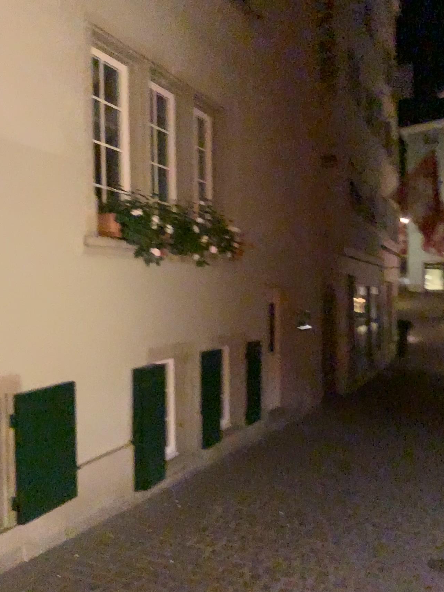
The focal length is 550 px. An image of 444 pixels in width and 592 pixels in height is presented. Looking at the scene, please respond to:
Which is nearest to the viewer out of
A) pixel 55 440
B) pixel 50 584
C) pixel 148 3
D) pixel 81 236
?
pixel 50 584

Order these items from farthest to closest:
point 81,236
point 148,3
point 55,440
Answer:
point 148,3 → point 81,236 → point 55,440

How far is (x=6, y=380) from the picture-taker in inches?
135

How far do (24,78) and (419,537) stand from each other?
4157mm

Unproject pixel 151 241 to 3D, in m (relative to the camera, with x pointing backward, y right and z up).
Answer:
(-4.44, -0.57, 0.44)

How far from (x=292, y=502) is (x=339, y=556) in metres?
0.99

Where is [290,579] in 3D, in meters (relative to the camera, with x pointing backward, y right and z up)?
(-3.35, 0.42, -1.73)

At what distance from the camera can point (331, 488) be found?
16.2ft

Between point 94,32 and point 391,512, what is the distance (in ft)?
14.5

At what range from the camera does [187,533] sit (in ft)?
13.1

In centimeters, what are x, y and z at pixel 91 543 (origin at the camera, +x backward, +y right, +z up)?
(-380, -90, -171)

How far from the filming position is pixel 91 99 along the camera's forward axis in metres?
4.15

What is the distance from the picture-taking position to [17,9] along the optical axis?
343 centimetres

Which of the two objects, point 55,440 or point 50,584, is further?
point 55,440

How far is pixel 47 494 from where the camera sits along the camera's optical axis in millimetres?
3646

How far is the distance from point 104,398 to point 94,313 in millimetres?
677

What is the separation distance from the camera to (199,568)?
11.4 ft

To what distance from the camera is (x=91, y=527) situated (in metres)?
4.05

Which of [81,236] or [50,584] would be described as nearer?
[50,584]

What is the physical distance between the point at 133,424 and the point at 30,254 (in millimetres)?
1705

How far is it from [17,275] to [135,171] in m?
1.79

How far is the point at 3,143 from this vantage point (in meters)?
3.36
